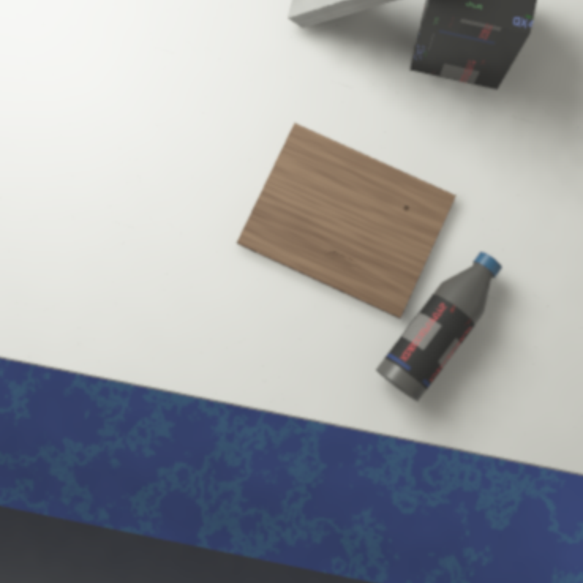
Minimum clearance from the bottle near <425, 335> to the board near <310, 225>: 1.5 centimeters
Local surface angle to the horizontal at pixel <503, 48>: 90 deg
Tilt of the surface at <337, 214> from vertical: 90 deg
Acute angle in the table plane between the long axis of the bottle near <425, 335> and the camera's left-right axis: 52 deg
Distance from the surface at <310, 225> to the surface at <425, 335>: 18.0 centimeters
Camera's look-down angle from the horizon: 82 deg
